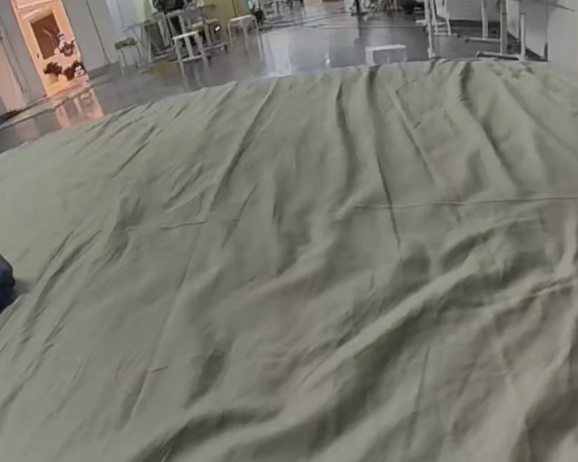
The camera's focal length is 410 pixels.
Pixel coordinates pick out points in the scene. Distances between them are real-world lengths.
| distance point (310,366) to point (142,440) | 12.5 cm |
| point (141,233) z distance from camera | 47.0 cm |
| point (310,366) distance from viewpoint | 26.9 cm |
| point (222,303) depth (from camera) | 33.9 cm |
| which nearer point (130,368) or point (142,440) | point (142,440) |
